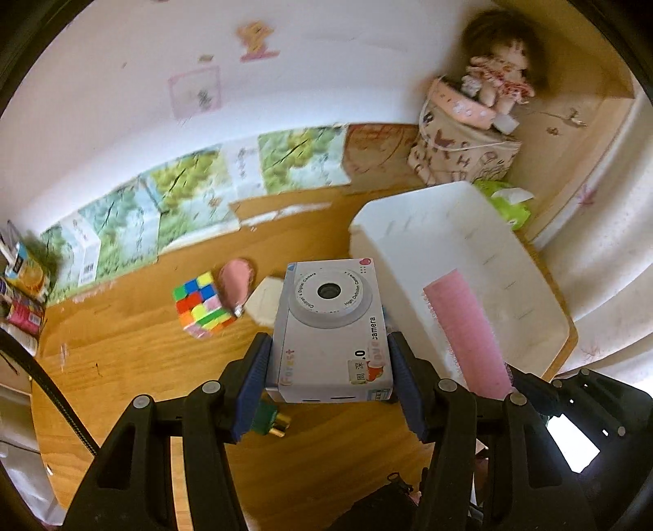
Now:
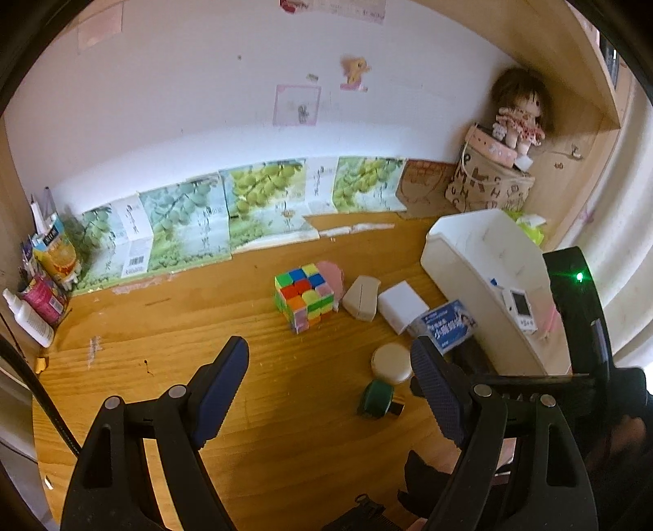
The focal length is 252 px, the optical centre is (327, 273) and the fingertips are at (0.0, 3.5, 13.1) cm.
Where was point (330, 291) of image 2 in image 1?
[218, 305]
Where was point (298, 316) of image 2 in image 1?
[191, 330]
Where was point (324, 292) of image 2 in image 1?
[212, 306]
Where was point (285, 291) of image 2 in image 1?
[179, 305]
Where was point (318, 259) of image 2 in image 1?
[230, 258]
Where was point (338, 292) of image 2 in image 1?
[240, 299]
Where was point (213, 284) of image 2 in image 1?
[141, 289]
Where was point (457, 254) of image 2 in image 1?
[376, 250]
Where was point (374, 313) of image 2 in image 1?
[273, 320]
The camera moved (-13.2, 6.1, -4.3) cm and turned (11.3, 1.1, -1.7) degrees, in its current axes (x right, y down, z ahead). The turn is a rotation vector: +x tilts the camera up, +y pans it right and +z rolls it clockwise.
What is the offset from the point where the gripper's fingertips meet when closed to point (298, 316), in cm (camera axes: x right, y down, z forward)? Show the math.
Match in image 1: (191, 330)
Lens distortion: too large to triangulate
Estimated depth ≈ 27.7 cm
Right of the camera ≈ -3.2 cm
Down from the camera ≈ 4.9 cm
From the fingertips = (right, down, depth) - fingertips = (-3.2, 4.9, 27.7) - (0.0, 3.5, 13.1) = (-3.2, 1.4, 14.6) cm
Would the fingertips close on that exact spot? no
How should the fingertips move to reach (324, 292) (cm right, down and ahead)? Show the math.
Match in image 1: (212, 306)
Lens distortion: too large to triangulate
Estimated depth ≈ 28.6 cm
Right of the camera = (x - centre x) · depth / focal length = (324 - 327) · 28.6 / 252 = -0.3 cm
Down from the camera = (y - centre y) · depth / focal length = (292 - 273) · 28.6 / 252 = 2.2 cm
From the fingertips = (right, down, depth) - fingertips = (-0.3, 2.2, 28.6) - (0.0, 3.5, 13.1) = (-0.3, -1.3, 15.5) cm
Would the fingertips close on that exact spot? no
